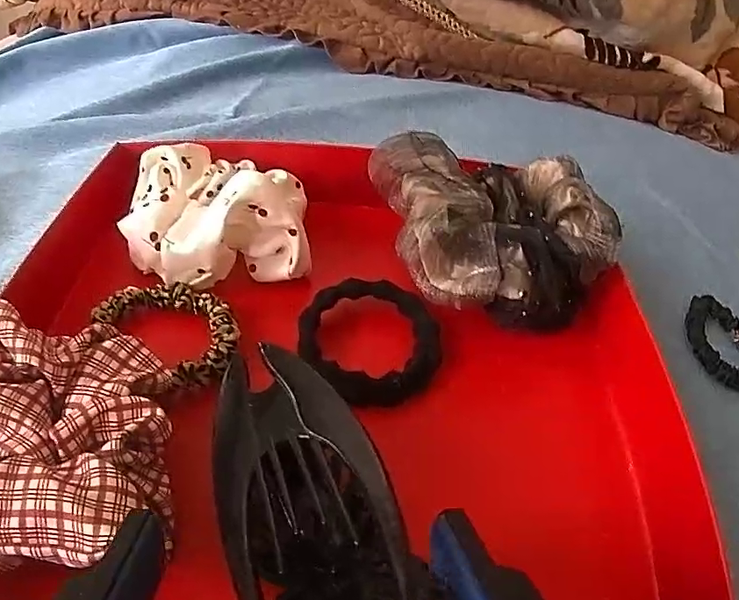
Camera distance of the spot at pixel (711, 415) in metres? Number only.
Answer:
0.201
How far does the camera sit from the spot at pixel (612, 472) in metres? Number only.
Answer:
0.170
The spot at pixel (321, 168) or the spot at pixel (17, 404): which one is farther away from the camera?
Answer:
spot at pixel (321, 168)
Tell me the distance between the spot at pixel (612, 472) and the spot at pixel (17, 404). Measure in metres. Number only.
Answer:
0.192
Estimate how far from the lens the spot at pixel (338, 317) is. Measure in metres. Number only.
Answer:
0.209
Which is the more distant of the spot at pixel (119, 16) and the spot at pixel (228, 153)?
Answer:
spot at pixel (119, 16)
Report the point-to-point distance between the spot at pixel (321, 168) and the spot at pixel (338, 317). Measure in metres. Number only.
Answer:
0.089
